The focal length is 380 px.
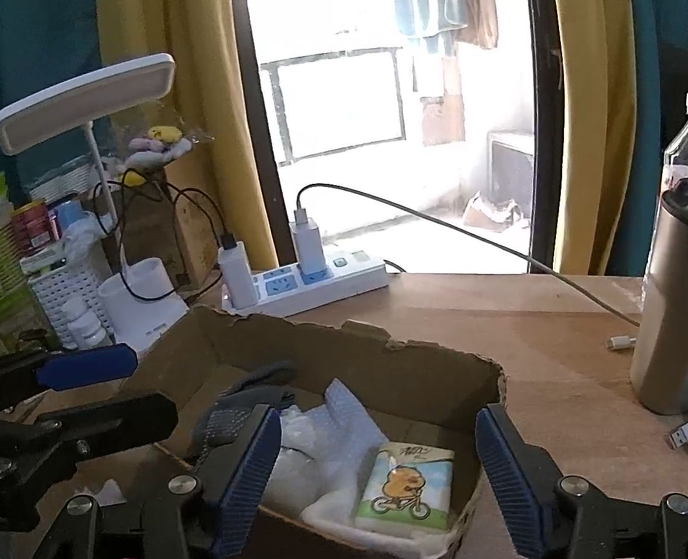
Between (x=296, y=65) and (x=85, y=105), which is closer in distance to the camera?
(x=85, y=105)

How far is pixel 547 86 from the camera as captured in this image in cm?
87.7

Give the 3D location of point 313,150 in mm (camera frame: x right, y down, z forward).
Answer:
(-180, -721, 2039)

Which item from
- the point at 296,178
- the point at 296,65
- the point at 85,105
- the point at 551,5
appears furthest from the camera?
the point at 296,178

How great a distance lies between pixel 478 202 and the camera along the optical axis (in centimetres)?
216.7

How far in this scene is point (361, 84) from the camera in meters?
1.87

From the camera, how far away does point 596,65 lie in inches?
23.04

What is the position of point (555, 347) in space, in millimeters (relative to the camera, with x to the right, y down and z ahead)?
(186, 58, 294)

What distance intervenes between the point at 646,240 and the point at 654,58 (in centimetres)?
50.2

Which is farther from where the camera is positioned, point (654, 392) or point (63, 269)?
point (63, 269)

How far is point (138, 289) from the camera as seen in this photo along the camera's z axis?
0.41 metres

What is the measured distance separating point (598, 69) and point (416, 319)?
0.71 meters

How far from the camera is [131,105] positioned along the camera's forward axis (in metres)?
0.26

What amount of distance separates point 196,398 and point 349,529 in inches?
8.82

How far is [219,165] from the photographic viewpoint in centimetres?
53.6

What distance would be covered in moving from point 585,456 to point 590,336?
0.14 metres

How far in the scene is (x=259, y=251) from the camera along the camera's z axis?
0.62m

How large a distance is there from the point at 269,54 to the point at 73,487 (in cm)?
194.7

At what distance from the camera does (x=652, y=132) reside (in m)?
0.65

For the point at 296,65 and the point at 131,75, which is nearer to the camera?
the point at 131,75

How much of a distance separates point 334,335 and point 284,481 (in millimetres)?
107

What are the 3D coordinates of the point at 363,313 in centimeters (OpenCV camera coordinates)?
(2.0, 3.6, 39.7)

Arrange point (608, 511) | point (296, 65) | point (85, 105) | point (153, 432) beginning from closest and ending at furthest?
point (608, 511) < point (153, 432) < point (85, 105) < point (296, 65)
